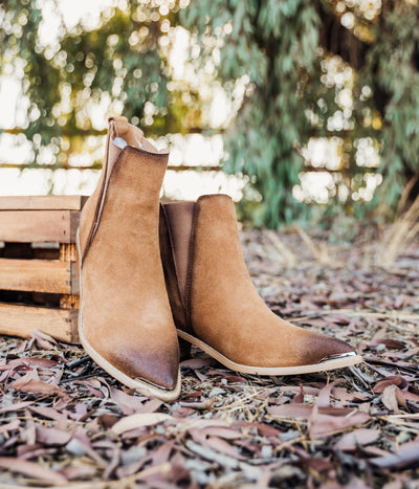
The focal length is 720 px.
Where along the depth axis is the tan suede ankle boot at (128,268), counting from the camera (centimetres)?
78.3 cm
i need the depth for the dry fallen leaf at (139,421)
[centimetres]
65.4 cm
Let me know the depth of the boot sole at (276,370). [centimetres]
76.2 cm
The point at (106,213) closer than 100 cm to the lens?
Yes
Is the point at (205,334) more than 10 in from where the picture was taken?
Yes
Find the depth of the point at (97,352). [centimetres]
75.2 cm
